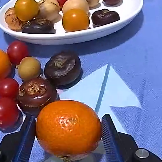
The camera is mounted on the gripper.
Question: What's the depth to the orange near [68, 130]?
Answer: The depth is 10.3 centimeters.

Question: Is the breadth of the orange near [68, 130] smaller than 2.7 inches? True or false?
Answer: true

